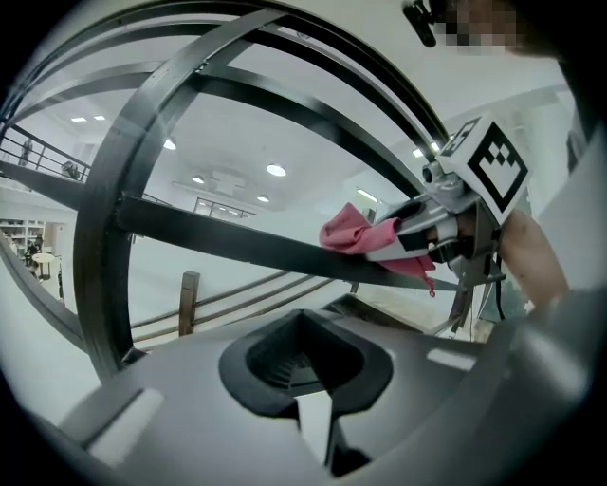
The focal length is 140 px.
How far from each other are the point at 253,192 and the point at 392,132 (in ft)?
17.11

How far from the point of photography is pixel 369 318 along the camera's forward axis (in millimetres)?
1275

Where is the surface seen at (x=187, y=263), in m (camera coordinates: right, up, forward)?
(-1.077, -0.206, 1.154)

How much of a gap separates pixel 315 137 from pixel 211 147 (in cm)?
328.4

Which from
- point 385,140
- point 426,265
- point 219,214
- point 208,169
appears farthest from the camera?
point 219,214

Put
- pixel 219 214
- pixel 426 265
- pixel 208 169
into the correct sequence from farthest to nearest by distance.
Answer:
pixel 219 214
pixel 208 169
pixel 426 265

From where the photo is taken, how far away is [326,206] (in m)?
3.32

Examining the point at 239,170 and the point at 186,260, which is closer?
the point at 186,260

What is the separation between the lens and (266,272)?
1.42m

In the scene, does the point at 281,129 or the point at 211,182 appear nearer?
the point at 281,129

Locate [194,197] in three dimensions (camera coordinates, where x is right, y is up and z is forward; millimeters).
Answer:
(-4802, 2010, 5529)

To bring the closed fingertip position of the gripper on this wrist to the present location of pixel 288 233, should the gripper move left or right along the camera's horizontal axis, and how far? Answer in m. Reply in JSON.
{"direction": "left", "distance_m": 0.130}

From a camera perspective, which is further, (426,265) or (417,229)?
(426,265)

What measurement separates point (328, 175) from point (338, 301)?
259.2 centimetres

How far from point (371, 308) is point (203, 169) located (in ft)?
21.55

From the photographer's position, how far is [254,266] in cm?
137.8

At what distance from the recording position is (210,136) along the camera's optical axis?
3.18 m

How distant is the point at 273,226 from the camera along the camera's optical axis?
4.771 feet

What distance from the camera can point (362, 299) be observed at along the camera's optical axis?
58.98 inches

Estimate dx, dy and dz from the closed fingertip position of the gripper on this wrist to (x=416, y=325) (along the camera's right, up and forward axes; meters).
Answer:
(0.959, -0.638, 0.783)

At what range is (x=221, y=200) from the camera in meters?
5.95

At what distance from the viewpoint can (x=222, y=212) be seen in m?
6.21

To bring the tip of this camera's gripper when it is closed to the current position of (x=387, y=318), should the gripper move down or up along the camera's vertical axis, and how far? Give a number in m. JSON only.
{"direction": "down", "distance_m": 0.644}

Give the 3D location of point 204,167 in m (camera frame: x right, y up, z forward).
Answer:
(-3.721, 2.894, 4.591)

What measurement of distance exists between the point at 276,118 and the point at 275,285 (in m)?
3.49

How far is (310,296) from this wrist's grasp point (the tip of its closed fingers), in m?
1.57

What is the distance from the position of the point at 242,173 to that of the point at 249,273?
503.9cm
